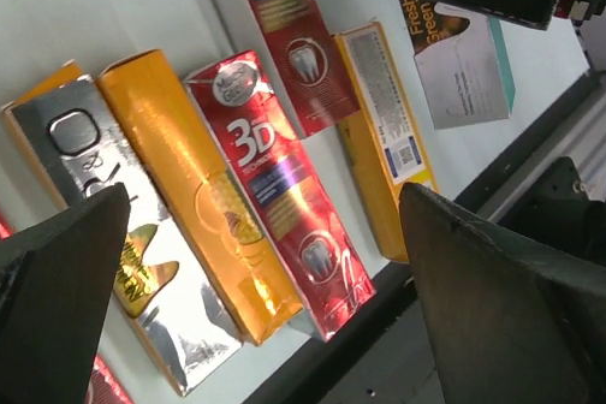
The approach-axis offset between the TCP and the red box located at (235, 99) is 133 mm.
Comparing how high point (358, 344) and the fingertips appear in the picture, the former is lower.
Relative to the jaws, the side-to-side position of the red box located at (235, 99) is 19 mm left.
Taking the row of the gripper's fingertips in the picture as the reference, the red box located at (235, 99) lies above it.
